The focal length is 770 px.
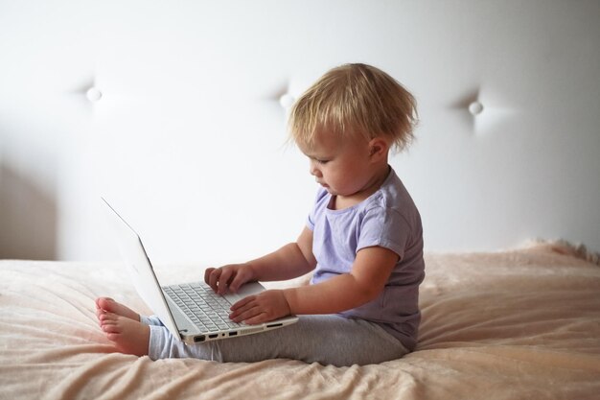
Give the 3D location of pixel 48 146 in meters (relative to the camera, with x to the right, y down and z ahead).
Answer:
(-0.63, -0.13, 1.93)

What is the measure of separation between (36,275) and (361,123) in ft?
2.54

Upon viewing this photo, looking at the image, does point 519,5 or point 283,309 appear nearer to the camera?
point 283,309

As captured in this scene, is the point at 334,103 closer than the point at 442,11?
Yes

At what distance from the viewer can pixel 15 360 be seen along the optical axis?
1.13m

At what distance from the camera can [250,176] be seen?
78.0 inches

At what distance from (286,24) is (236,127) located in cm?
28

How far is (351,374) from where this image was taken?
3.89ft

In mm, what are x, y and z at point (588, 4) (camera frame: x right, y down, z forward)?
(727, -494, 1950)

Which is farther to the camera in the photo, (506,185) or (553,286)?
(506,185)

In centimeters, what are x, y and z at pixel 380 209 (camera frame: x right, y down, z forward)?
(14, 2, 130)

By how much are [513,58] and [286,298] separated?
105cm

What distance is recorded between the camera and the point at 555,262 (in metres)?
1.91

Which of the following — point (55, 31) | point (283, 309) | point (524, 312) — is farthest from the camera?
point (55, 31)

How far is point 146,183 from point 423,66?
0.77 meters

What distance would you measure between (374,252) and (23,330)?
0.59 metres

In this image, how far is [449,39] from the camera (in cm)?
196

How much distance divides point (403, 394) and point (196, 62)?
1105 mm

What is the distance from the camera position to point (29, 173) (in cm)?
194

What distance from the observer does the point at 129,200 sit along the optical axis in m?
1.97

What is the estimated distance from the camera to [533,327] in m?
1.46

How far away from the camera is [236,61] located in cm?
194

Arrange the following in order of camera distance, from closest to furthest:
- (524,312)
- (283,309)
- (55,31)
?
1. (283,309)
2. (524,312)
3. (55,31)
